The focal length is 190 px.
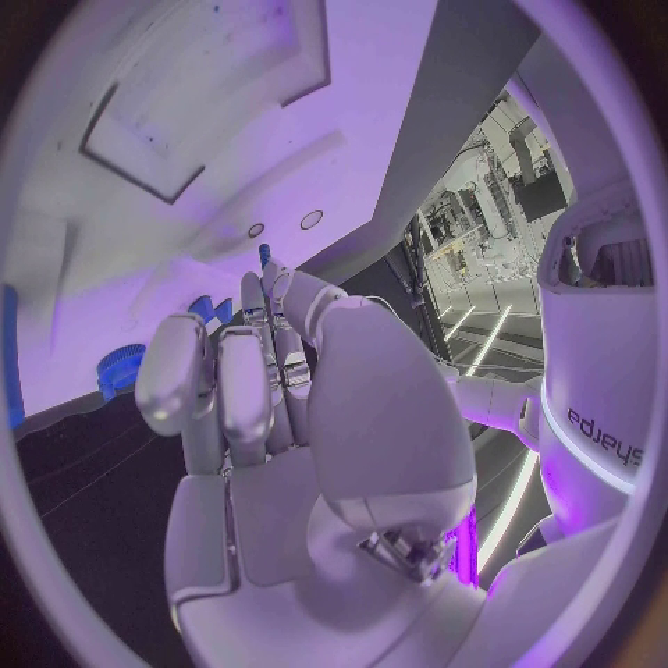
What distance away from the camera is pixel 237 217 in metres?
0.10

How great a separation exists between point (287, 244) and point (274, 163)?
0.294 feet

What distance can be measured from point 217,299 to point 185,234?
0.10 metres

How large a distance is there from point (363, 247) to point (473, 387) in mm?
371

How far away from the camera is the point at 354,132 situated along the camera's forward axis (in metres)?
0.09

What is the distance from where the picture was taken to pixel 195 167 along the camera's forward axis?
4.4 cm

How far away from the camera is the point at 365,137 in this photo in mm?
96

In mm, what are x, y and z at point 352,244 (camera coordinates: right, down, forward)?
(44, -125, 313)

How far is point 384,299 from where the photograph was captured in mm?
695

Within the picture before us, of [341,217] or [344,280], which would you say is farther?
[344,280]

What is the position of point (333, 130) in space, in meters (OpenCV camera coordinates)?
(0.003, -0.090, 0.081)

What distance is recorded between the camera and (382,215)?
0.838 feet

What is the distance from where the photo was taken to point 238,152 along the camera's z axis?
6.4 cm

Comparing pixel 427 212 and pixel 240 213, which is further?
pixel 427 212

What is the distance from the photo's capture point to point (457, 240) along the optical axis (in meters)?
2.56

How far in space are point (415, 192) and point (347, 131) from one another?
21.1 cm

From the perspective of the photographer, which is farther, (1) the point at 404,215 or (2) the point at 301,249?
(1) the point at 404,215
